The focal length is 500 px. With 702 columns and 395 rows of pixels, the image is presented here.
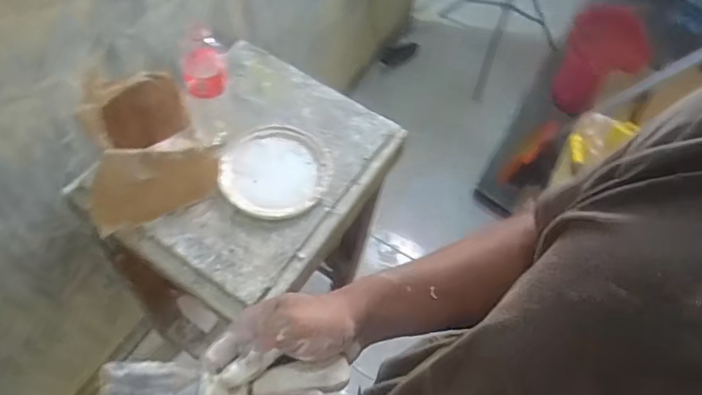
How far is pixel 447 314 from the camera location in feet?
1.421

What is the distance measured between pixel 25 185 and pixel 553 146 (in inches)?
63.76

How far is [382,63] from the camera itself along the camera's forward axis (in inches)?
80.21

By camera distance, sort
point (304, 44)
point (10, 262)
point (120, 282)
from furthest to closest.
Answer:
1. point (304, 44)
2. point (120, 282)
3. point (10, 262)

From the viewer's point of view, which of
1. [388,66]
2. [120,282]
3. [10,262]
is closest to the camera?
[10,262]

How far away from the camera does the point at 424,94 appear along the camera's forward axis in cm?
186.5

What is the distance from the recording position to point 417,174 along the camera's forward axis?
80.57 inches

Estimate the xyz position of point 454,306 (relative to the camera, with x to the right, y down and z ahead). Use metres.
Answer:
(0.086, 0.091, 0.433)

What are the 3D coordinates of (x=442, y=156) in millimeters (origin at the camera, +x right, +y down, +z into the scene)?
(361, -165, 2019)

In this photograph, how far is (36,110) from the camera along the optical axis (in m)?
0.737

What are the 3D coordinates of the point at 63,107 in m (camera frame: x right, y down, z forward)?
(-0.459, -0.144, 0.776)

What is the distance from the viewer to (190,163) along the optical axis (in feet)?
2.309

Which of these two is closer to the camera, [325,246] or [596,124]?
[325,246]

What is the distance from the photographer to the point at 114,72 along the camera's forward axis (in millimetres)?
842

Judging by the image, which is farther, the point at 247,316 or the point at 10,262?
the point at 10,262

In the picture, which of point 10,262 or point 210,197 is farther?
point 10,262

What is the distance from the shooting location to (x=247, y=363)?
0.354 meters

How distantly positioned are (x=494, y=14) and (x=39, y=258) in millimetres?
1950

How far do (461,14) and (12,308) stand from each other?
6.762ft

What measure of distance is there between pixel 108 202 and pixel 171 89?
0.184 meters

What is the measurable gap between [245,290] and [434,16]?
205.3 centimetres

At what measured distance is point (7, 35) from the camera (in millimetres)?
632

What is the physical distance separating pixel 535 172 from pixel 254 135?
50.21 inches
